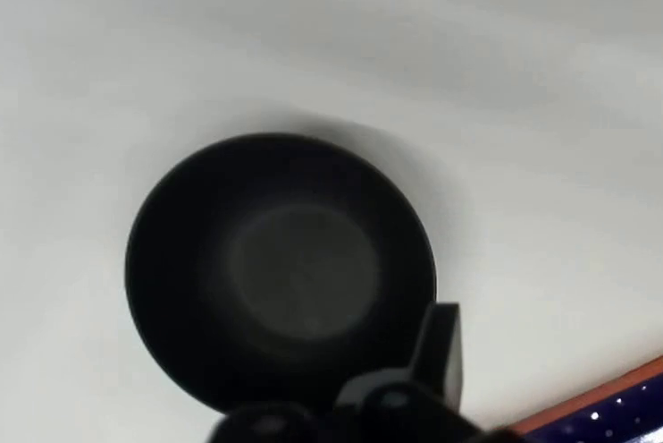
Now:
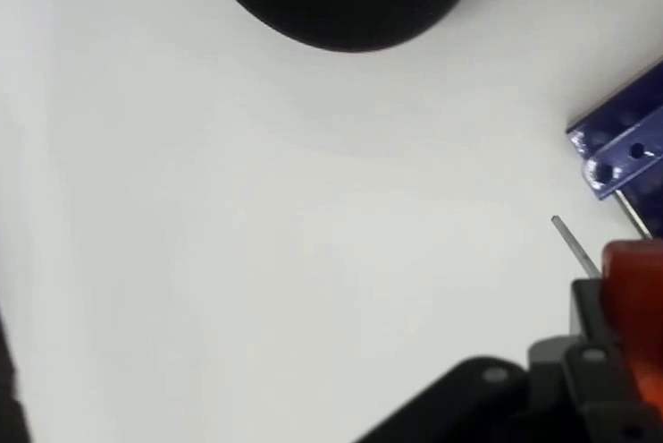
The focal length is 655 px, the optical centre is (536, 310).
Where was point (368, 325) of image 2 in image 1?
out of view
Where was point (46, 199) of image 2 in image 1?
out of view
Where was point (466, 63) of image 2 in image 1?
hidden
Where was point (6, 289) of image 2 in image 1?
out of view
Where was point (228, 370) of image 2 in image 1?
out of view
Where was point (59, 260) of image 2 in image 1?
out of view
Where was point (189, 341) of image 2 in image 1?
out of view
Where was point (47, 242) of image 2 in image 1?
out of view
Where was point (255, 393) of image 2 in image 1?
out of view
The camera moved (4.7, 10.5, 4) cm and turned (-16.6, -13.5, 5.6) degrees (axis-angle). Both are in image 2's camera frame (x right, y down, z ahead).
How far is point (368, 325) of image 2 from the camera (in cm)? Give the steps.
In image 1: out of view, so can't triangulate
Estimated depth ≈ 48.3 cm
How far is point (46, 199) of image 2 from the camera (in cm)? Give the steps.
In image 1: out of view, so can't triangulate
Estimated depth ≈ 46.5 cm
